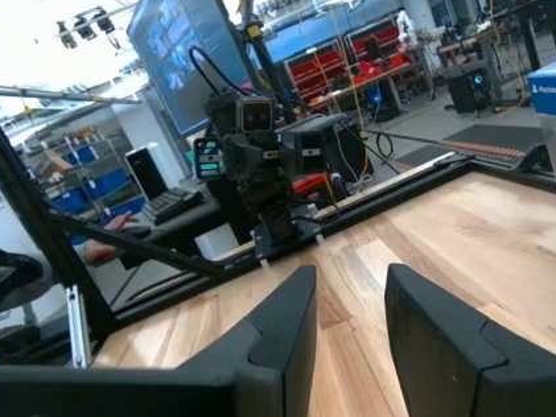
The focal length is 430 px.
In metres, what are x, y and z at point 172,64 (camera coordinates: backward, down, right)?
(-1.315, -0.434, -0.314)

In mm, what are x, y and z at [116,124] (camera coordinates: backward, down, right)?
(-5191, -984, -1878)

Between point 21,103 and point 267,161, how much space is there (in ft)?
16.532

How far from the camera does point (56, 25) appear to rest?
4.406m

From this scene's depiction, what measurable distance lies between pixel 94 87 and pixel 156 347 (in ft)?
15.729

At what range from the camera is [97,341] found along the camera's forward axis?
0.754m

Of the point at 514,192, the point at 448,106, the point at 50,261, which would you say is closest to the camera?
the point at 514,192

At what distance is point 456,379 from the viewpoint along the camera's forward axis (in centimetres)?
6.2

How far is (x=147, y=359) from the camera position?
62.0 centimetres

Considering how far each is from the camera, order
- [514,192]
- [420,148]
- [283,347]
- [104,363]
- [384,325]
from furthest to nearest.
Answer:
[420,148], [104,363], [514,192], [384,325], [283,347]

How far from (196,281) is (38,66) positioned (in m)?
4.723

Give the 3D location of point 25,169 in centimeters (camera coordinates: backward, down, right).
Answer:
(-73.6, -6.4, -41.3)

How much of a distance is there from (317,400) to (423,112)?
5.670m

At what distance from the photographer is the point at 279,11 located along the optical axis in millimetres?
5062

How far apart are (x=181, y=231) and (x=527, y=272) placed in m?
0.881

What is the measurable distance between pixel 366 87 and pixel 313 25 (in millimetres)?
1001

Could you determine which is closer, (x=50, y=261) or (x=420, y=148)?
(x=50, y=261)

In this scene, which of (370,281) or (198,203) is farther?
(198,203)

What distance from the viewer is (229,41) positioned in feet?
3.229

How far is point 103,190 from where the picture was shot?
5.465 m

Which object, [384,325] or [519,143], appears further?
[519,143]

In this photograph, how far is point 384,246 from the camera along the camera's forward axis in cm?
63.0

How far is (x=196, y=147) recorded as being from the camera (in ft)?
1.950
